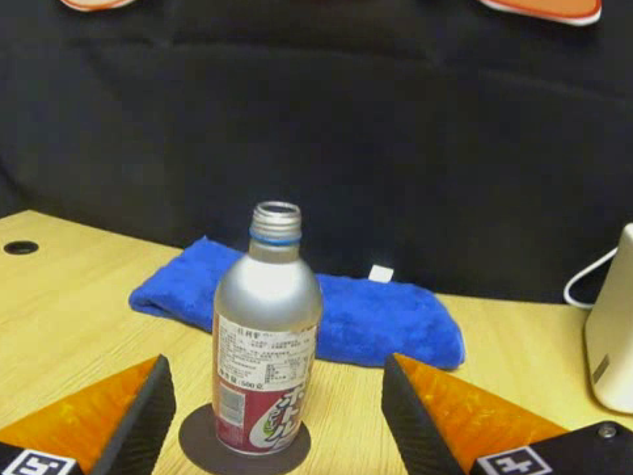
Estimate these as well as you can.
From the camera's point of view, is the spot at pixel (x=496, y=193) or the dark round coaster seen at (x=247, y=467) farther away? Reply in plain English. Ranking the dark round coaster seen at (x=247, y=467) and the spot at pixel (x=496, y=193) by depth, the farther comes out as the spot at pixel (x=496, y=193).
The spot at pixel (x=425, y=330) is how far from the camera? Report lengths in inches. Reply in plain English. The z-distance from the camera to the spot at pixel (x=425, y=330) is 16.0 in.
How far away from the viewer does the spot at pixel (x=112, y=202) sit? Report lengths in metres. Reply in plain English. From the viewpoint of this photo, the spot at pixel (x=112, y=202) is 0.583 m away.
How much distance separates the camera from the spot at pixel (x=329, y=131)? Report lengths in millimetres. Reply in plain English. Looking through the camera, the spot at pixel (x=329, y=131) is about 462 mm away.
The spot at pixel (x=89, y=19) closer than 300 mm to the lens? No.
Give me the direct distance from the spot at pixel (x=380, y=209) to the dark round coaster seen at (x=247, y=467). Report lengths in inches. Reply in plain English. The vector from the spot at pixel (x=380, y=209) to the dark round coaster seen at (x=247, y=467) has a length of 13.8 in.
